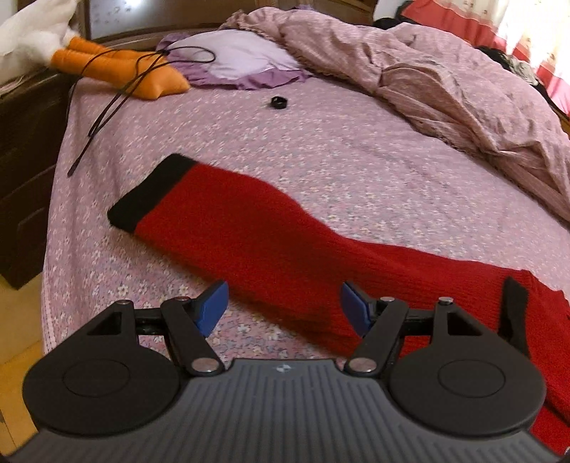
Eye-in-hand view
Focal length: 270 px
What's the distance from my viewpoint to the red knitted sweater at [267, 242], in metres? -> about 0.200 m
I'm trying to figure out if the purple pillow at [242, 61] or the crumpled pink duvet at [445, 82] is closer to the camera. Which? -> the crumpled pink duvet
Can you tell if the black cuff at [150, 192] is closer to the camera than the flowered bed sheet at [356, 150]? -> yes
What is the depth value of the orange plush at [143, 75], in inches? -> about 14.6 in
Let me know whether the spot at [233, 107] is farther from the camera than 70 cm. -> no
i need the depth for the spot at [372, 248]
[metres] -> about 0.230 m
